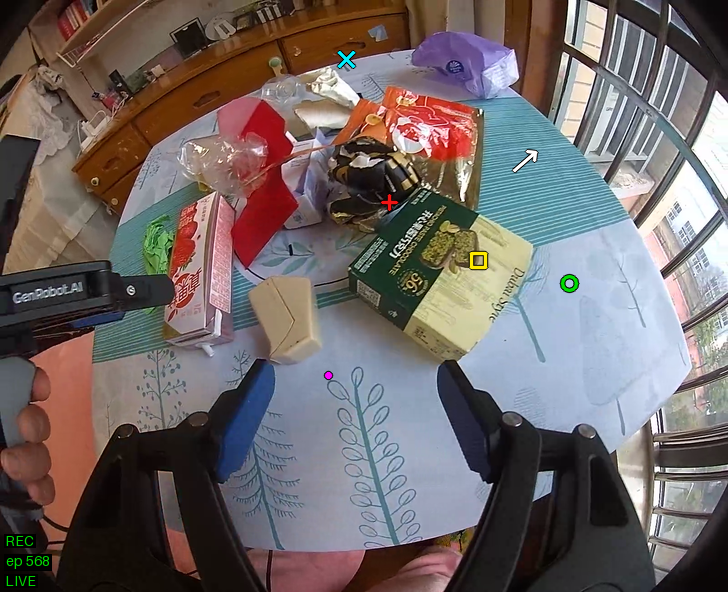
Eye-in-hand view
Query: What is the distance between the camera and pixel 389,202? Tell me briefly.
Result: The depth is 194 millimetres.
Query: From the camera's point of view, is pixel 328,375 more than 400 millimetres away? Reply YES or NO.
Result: NO
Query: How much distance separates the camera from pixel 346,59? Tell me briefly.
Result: Around 558 millimetres.
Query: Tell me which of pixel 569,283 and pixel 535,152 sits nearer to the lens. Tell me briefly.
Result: That would be pixel 569,283.
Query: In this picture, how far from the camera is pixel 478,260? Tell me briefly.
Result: Depth: 166 millimetres.
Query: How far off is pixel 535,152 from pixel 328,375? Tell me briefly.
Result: Close to 301 millimetres.
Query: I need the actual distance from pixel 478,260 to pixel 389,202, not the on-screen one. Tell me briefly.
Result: My estimate is 75 millimetres.
